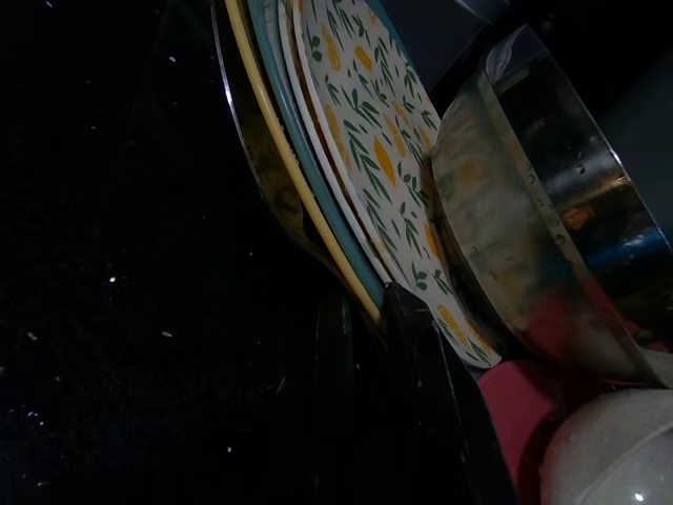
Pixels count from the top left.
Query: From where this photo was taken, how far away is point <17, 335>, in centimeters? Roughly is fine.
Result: 11 cm
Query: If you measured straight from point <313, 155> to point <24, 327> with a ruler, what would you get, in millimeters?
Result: 90 mm
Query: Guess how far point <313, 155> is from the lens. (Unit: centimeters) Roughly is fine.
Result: 10 cm
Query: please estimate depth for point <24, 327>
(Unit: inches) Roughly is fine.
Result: 4 in
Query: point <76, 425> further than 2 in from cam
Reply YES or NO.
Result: YES
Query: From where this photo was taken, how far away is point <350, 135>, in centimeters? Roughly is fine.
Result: 16 cm
